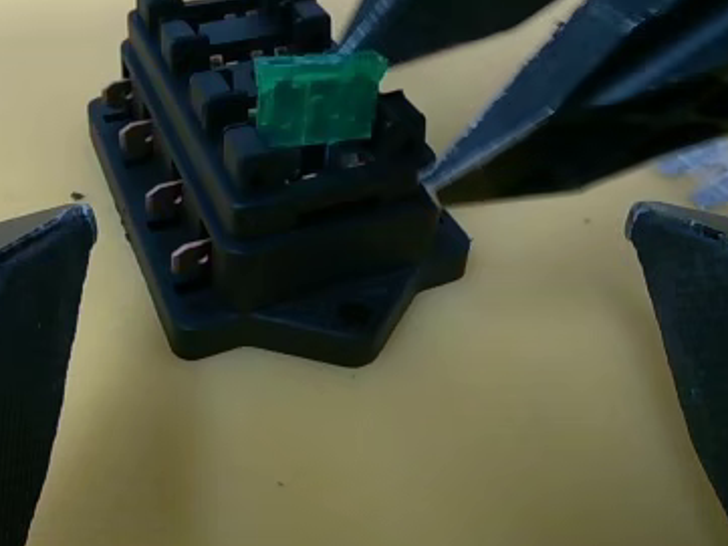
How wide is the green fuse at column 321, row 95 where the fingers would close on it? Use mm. Approximately 18mm.
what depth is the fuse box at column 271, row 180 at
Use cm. It's 11.3cm away.
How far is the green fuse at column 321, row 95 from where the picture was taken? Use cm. 11.1cm or so.
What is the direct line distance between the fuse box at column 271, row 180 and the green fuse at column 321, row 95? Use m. I'd say 0.014m.
